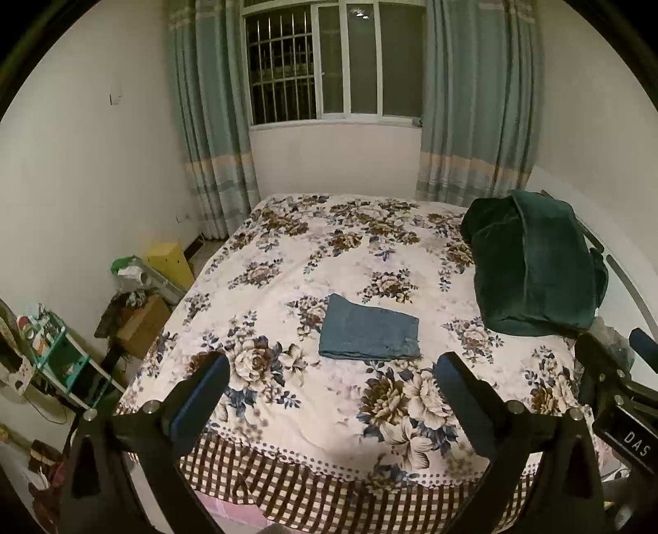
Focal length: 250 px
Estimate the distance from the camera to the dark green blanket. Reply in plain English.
I'd estimate 68.5 cm.
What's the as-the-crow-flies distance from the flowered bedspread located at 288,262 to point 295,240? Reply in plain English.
About 16.8 cm apart.
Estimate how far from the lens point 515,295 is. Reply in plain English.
70.0 cm, roughly.
